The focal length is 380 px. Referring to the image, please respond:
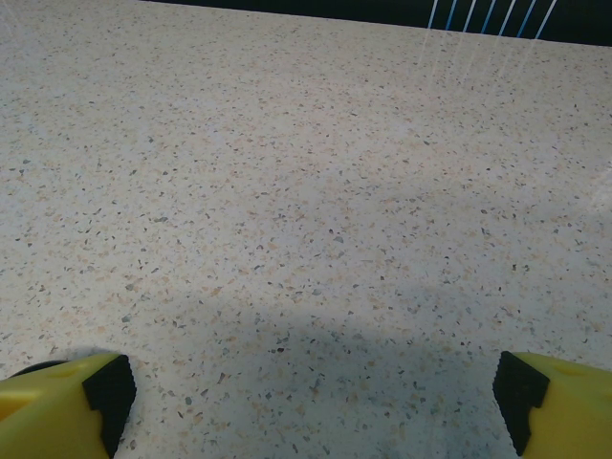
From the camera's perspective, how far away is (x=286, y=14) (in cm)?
38.4

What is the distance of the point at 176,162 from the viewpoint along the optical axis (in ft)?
0.798

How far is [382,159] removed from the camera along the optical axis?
24.9 cm

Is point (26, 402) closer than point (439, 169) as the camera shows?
Yes

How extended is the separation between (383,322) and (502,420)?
0.061 meters

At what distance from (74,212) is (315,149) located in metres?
0.152

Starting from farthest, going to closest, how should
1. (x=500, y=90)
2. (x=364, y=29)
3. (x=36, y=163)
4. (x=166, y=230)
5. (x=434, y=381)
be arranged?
1. (x=364, y=29)
2. (x=500, y=90)
3. (x=36, y=163)
4. (x=166, y=230)
5. (x=434, y=381)

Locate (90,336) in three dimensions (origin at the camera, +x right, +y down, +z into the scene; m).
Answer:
(-0.099, 0.047, 0.170)

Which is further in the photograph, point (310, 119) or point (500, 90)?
point (500, 90)

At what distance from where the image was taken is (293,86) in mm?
301

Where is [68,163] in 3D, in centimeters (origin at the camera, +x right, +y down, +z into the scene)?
(-15.5, -4.5, 24.0)

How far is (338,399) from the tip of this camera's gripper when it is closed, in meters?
0.073

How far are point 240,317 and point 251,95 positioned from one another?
0.615 ft

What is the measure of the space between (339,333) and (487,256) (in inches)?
3.69

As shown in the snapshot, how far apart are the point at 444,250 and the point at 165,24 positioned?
0.343 meters

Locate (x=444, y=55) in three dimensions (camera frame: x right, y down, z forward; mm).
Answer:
(125, -162, 339)

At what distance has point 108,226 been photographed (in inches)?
8.24

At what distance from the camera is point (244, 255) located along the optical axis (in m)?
0.199

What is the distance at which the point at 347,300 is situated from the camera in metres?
0.185

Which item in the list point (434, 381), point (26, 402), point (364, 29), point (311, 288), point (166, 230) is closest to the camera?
point (26, 402)

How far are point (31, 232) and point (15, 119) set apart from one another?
0.118 m

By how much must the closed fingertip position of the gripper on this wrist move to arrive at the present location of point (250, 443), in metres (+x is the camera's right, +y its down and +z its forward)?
(-0.024, 0.047, 0.052)

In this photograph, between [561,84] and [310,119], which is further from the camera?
[561,84]

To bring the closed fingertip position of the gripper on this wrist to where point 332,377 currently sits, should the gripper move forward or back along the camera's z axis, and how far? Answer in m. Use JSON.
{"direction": "forward", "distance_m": 0.068}

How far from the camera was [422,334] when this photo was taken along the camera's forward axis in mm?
174

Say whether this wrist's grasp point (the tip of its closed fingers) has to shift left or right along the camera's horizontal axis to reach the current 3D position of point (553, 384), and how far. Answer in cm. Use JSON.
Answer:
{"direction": "right", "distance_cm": 4.7}

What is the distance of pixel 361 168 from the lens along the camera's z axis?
9.58 inches
